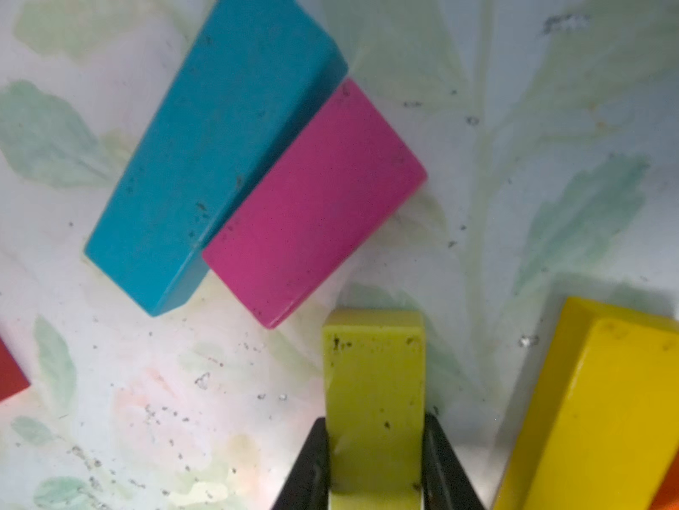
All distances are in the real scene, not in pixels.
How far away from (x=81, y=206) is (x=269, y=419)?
0.320 feet

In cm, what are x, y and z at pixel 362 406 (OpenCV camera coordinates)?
(0.7, 4.0, 7.9)

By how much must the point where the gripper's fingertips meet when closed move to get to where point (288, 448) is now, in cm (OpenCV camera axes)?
(-2.8, 1.5, 1.4)

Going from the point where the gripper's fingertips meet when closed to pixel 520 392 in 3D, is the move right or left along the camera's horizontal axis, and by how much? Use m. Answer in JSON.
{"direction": "right", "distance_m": 0.046}

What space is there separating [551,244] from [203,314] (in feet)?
0.37

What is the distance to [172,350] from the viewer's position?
0.11 m

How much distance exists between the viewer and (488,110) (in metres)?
0.07

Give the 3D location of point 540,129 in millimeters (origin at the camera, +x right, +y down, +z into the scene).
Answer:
(53, -30, 71)

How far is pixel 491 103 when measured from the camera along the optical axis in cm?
7.2

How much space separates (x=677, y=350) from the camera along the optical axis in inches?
2.36

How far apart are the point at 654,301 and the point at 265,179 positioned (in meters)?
0.11

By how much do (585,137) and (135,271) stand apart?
0.421 ft

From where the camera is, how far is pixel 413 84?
7.6 centimetres

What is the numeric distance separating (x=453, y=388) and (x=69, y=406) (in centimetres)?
15.8

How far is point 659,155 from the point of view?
65 millimetres

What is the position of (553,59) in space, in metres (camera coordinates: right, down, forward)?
(0.053, -0.045, 0.068)

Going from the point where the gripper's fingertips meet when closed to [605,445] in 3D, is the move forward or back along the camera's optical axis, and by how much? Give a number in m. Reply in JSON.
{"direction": "back", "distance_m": 0.026}

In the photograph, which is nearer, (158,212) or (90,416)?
(158,212)

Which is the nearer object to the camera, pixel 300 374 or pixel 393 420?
pixel 393 420

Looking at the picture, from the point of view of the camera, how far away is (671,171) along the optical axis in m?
0.07

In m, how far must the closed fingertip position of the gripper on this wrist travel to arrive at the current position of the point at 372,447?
0.01

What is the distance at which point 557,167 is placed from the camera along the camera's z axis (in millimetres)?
71

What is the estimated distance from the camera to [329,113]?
0.07 metres

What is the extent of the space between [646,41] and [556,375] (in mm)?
80

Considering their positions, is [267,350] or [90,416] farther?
[90,416]
